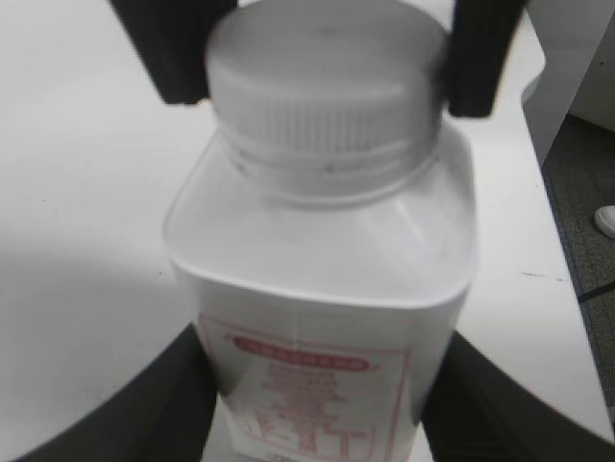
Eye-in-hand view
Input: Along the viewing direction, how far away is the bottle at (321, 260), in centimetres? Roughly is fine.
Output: 8cm.
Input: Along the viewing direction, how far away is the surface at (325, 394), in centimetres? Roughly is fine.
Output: 9cm.
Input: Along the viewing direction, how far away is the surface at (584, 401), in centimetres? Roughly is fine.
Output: 15cm.
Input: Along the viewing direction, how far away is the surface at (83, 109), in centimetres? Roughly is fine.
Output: 26cm.
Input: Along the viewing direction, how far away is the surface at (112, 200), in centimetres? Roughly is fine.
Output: 21cm.
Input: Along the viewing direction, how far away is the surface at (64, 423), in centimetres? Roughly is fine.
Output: 15cm.
